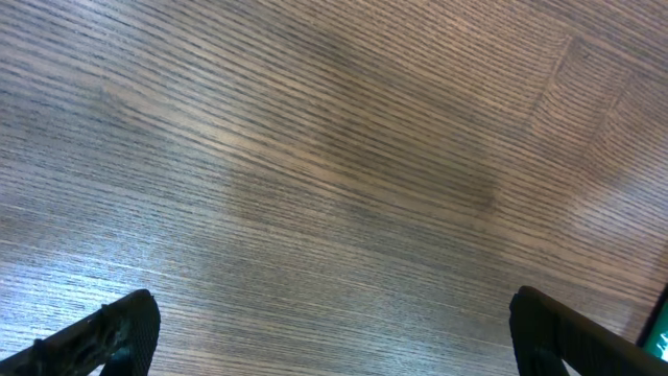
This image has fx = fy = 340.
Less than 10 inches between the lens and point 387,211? yes
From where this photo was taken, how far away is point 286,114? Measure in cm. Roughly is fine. 13 centimetres
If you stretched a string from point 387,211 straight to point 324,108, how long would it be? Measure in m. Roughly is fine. 0.05 metres
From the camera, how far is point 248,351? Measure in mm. 157 millimetres
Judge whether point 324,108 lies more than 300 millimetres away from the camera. no
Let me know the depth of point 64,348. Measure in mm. 65 millimetres
